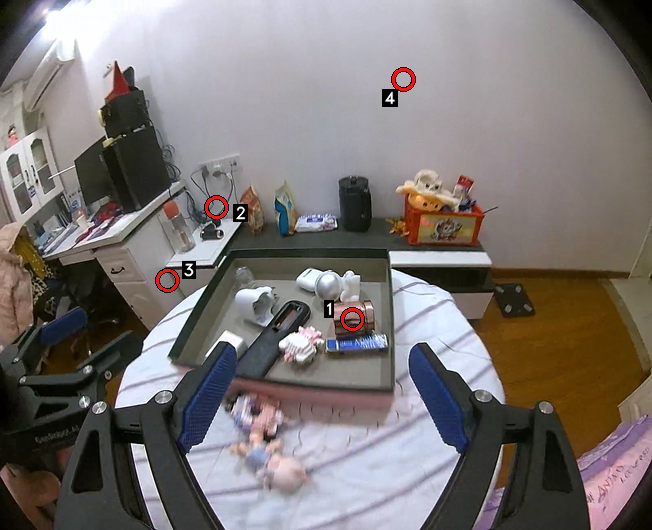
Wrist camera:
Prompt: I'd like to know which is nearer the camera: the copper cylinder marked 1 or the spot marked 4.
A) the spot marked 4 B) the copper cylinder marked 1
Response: B) the copper cylinder marked 1

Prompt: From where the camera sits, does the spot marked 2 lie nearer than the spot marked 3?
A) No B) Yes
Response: A) No

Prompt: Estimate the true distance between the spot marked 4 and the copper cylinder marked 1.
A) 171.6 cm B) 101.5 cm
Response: B) 101.5 cm

